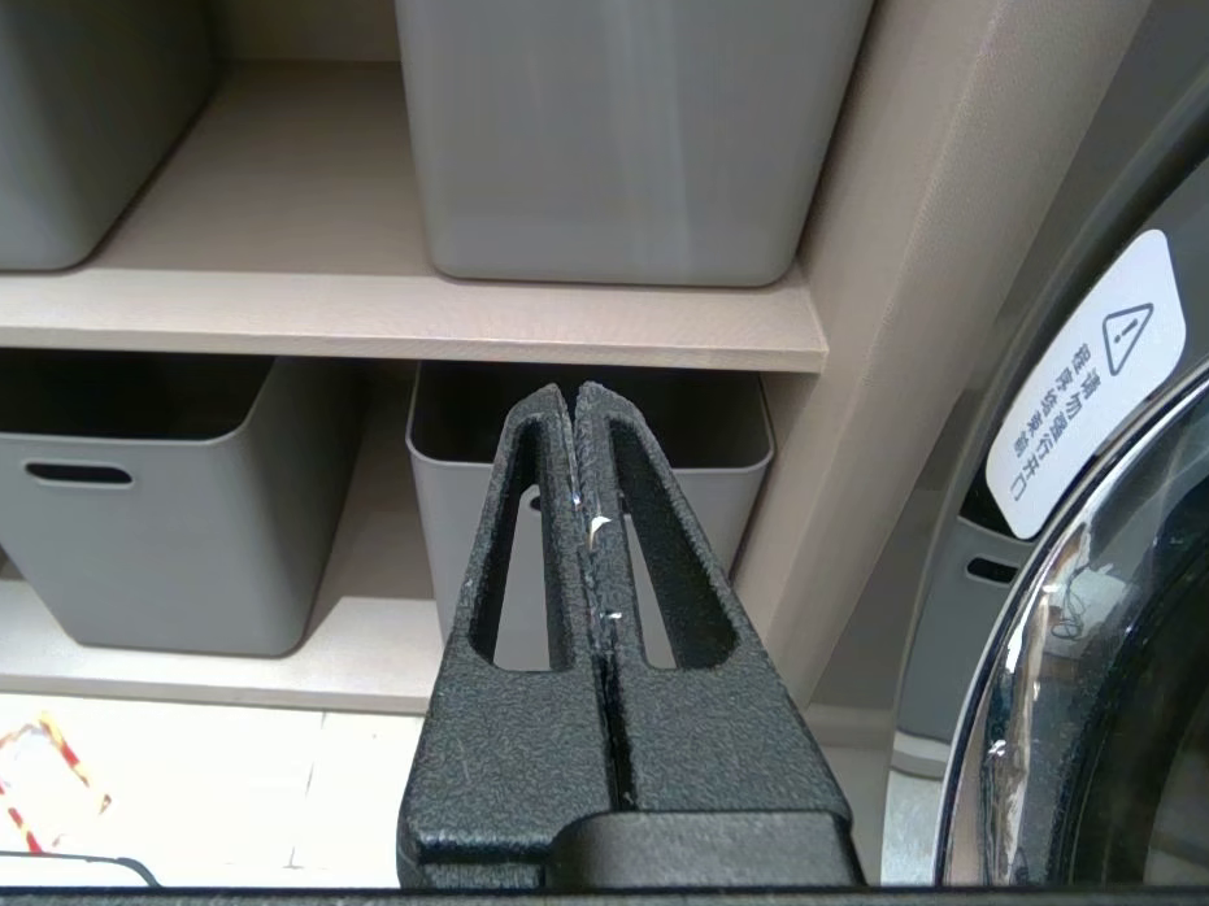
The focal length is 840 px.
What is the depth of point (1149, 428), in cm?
21.4
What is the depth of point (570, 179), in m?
0.462
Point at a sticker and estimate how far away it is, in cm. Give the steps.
Location: (1107, 362)
Opposite edges: (996, 501), (1173, 278)
Size in the image = √((1173 − 996)² + (501 − 278)²) = 285 px
Real size ≈ 8.6 cm
Distance from the camera = focal length × real size ÷ size in the image = 840 × 8.6 ÷ 285 = 25.3 cm
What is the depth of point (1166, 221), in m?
0.222
